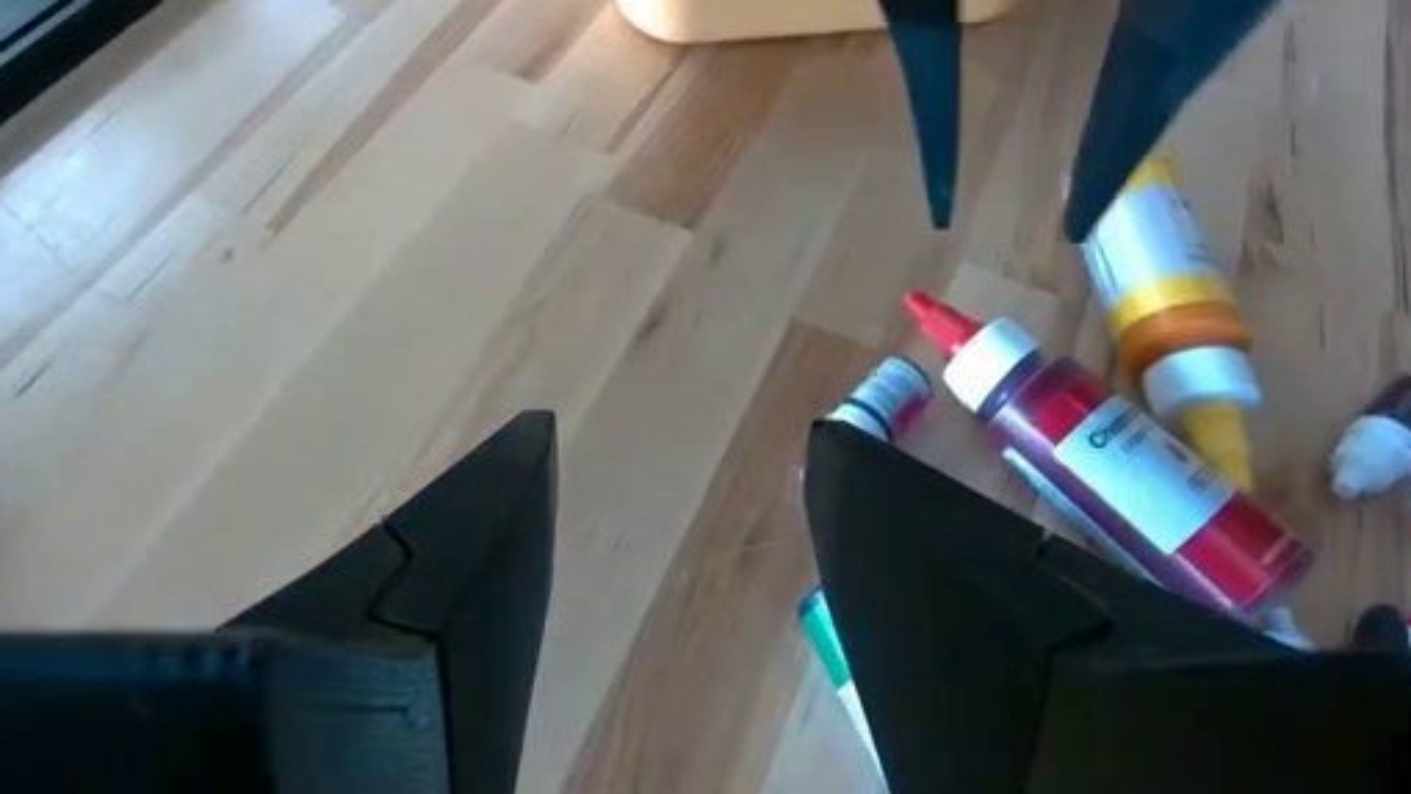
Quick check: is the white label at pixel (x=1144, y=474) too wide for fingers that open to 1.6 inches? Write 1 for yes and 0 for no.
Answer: 0
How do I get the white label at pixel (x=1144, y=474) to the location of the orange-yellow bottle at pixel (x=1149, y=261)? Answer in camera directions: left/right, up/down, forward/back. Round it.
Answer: 1 inch to the right; 2 inches up; 2 inches forward
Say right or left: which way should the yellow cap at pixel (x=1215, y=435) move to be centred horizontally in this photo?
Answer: Left
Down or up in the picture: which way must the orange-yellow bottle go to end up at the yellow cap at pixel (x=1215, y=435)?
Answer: Down
